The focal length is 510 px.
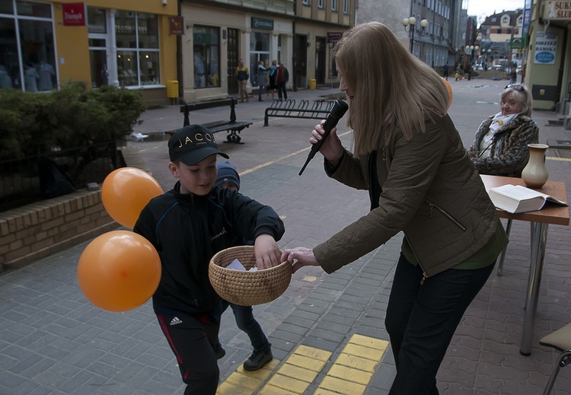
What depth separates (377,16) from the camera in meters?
52.0

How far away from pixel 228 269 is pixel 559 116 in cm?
1899

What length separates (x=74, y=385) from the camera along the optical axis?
10.5ft

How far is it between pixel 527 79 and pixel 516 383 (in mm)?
20439

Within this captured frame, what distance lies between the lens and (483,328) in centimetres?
390

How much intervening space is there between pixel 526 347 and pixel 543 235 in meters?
0.78

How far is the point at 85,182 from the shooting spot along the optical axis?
638 cm

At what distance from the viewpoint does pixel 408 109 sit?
204 cm

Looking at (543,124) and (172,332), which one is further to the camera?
(543,124)

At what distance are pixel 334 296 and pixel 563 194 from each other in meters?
1.98

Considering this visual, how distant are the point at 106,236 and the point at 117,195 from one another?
1.76 ft

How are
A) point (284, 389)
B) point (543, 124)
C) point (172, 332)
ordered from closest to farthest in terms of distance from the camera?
point (172, 332)
point (284, 389)
point (543, 124)

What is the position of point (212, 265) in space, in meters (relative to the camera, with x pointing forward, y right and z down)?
(2.13, -0.30, 0.28)

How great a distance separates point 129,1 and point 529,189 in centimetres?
1781

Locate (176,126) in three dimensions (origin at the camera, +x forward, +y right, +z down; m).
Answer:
(14.99, -3.19, -2.07)

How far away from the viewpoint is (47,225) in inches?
208

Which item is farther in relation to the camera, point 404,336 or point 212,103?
point 212,103

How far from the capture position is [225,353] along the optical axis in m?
3.54

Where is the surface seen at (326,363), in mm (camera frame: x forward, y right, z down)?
(3459, 279, 1118)

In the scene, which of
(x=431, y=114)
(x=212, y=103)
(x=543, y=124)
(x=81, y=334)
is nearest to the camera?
(x=431, y=114)

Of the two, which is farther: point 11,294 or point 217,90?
point 217,90

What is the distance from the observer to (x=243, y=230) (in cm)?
251

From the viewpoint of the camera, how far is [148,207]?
2506 millimetres
